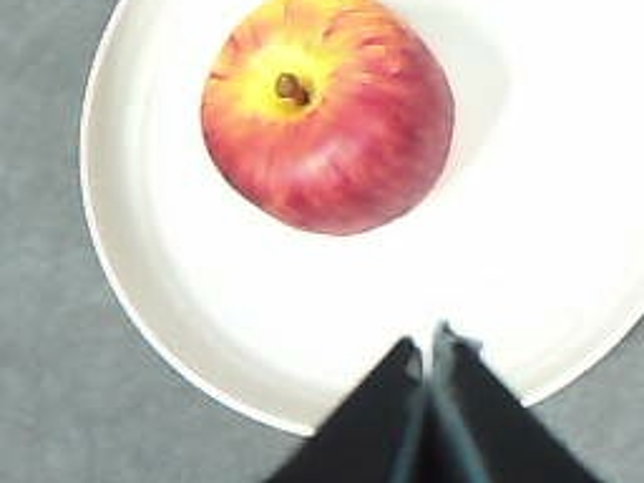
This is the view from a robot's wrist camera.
The span of the red apple near [328, 109] from edge to edge is 73 mm.
The photo places the red apple near [328, 109] at a depth of 312 mm.
The yellow plate near [574, 71] lies at roughly 372 mm from the camera.
